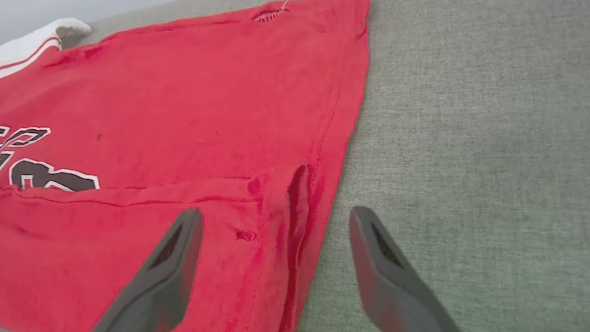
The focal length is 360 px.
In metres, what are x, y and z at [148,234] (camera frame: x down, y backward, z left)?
(0.035, -0.177, 0.074)

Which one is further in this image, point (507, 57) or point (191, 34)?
point (191, 34)

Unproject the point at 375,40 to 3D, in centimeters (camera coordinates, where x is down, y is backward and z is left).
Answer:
(-7.4, -21.5, -4.7)

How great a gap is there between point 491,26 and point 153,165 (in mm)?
202

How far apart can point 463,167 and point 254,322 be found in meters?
0.110

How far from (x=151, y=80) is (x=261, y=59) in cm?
8.2

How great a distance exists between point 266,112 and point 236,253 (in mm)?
84

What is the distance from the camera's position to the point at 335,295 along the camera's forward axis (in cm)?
15.2

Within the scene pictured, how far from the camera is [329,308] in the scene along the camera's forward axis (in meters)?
0.151

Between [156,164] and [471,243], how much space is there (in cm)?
16.4

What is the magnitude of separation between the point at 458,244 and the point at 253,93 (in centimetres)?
13.6

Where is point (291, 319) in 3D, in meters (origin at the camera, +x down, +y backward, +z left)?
(0.062, -0.147, 0.002)

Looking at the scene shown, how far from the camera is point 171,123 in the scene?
22.0 centimetres

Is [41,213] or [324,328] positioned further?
[41,213]

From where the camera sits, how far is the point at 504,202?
0.492 ft

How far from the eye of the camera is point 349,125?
18.5 cm

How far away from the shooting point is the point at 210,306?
15.8 centimetres

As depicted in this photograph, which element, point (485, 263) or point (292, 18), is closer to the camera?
point (485, 263)

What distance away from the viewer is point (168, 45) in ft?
0.871

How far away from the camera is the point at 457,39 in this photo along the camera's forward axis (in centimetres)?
19.8

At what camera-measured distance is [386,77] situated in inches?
7.82
